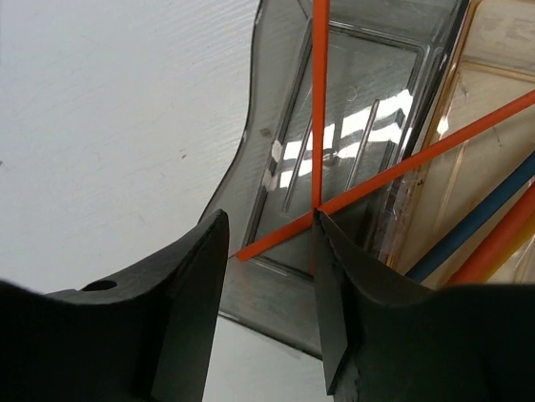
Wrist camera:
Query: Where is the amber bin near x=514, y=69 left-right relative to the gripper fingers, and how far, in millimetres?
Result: Right 124 mm
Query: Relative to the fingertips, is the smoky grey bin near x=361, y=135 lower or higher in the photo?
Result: Higher
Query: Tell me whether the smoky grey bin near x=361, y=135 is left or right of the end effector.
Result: Right
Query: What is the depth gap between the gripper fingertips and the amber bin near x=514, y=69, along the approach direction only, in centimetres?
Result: About 8 cm
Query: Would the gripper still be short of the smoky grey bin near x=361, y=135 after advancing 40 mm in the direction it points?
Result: Yes
